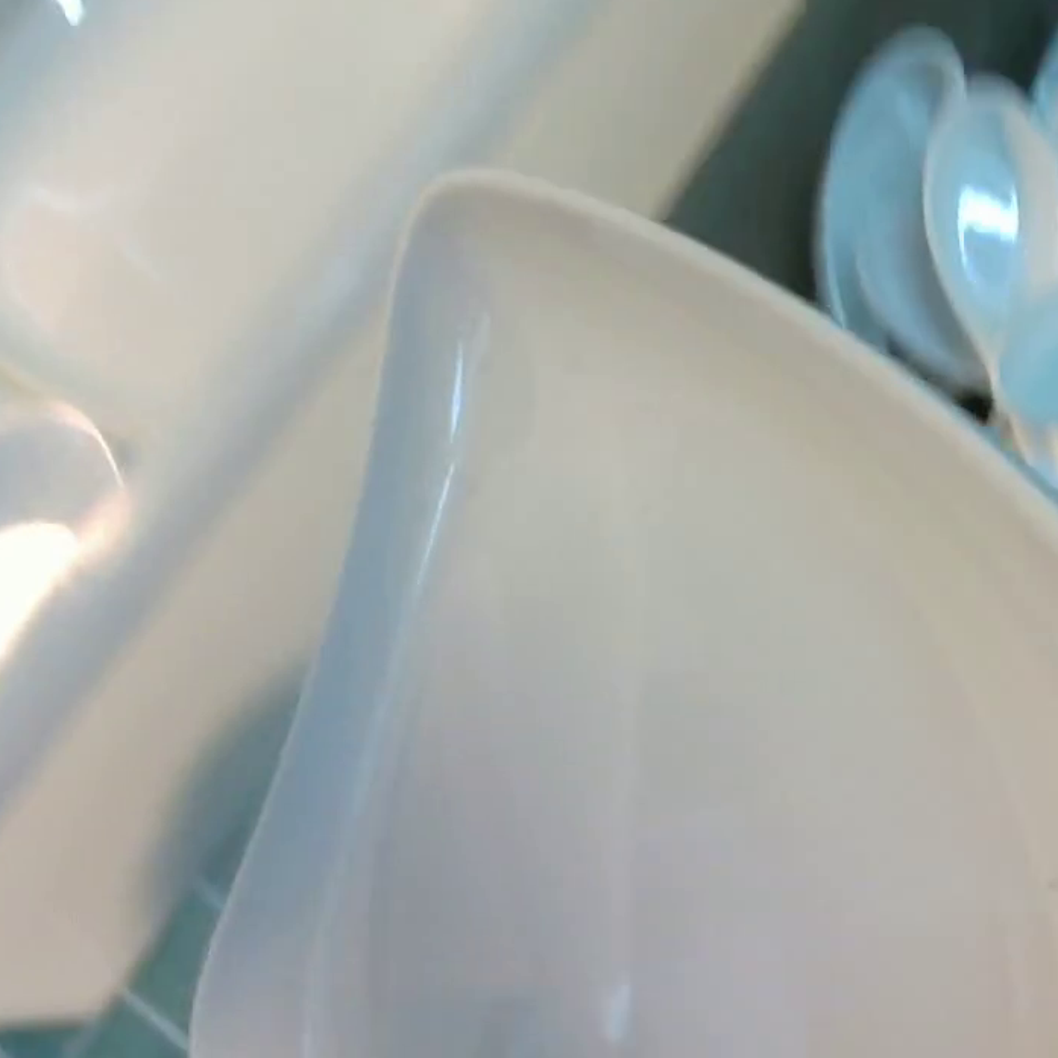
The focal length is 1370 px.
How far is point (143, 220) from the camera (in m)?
0.57
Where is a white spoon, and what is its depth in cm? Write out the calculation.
Position in the image: (910, 76)
Opposite edges: (826, 164), (916, 192)
Span in the image = sqrt((916 - 826)^2 + (192 - 164)^2) = 94 px
True span ≈ 2.8 cm
Distance = focal length * true span / span in the image = 1370 * 2.8 / 94 = 40.8 cm
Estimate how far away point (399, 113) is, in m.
0.54
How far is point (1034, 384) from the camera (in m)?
0.38
